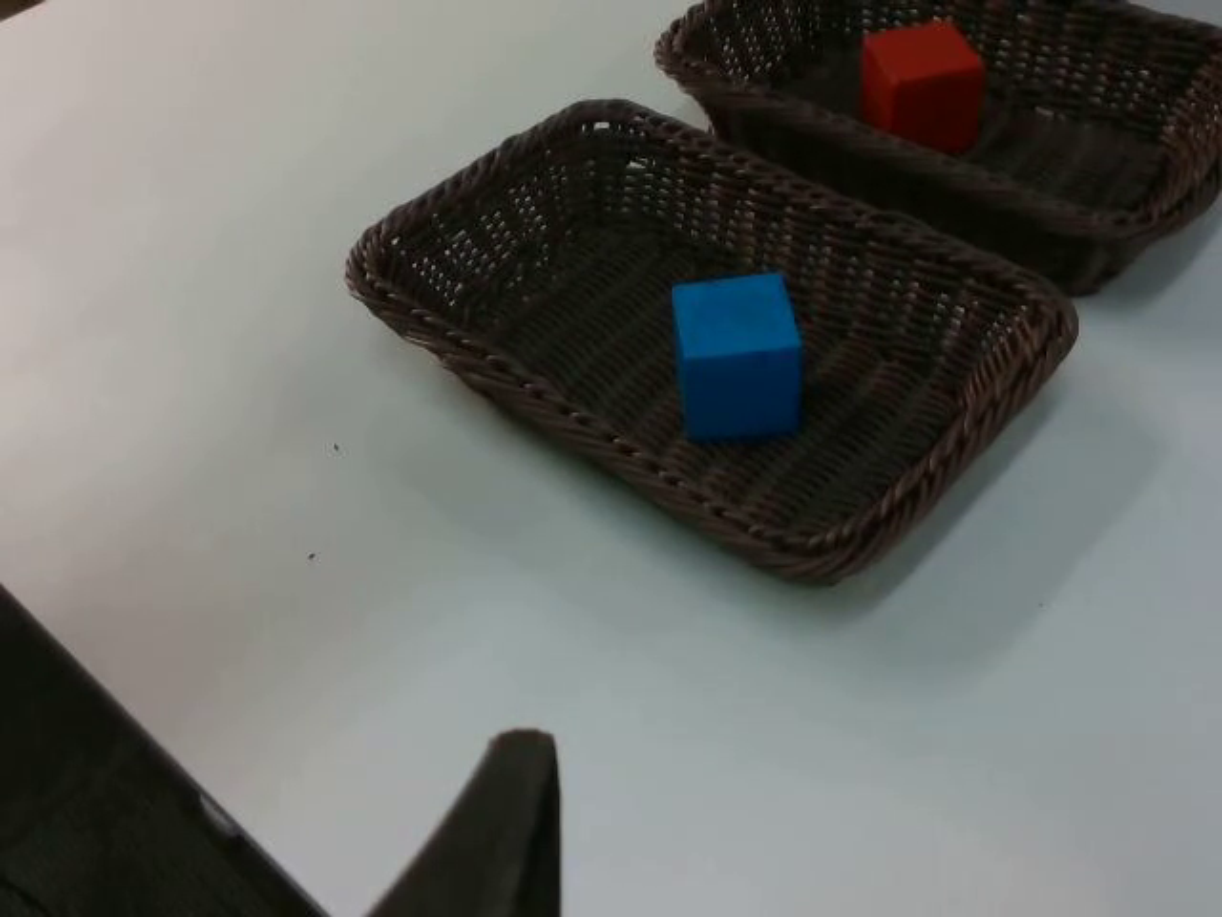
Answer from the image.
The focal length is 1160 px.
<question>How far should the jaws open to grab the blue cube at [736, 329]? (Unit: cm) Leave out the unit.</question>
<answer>5.0</answer>
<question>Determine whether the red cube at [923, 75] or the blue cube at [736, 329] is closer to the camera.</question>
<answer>blue cube</answer>
